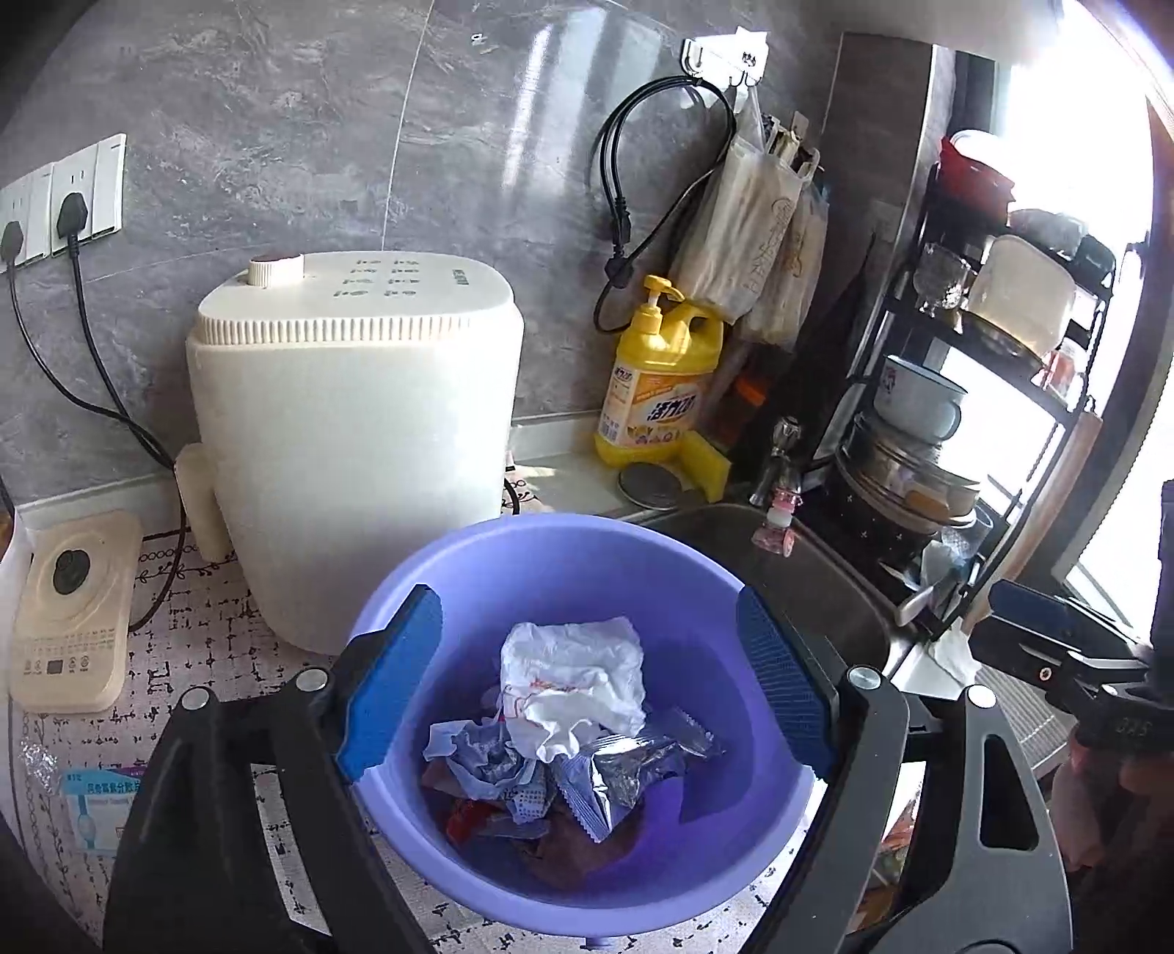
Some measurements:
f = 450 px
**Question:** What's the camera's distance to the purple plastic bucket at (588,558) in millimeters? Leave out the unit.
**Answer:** 238

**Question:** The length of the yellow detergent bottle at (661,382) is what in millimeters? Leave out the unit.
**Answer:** 221

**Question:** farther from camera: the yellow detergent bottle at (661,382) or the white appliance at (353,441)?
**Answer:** yellow detergent bottle

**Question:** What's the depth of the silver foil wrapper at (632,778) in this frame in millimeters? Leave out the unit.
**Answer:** 183

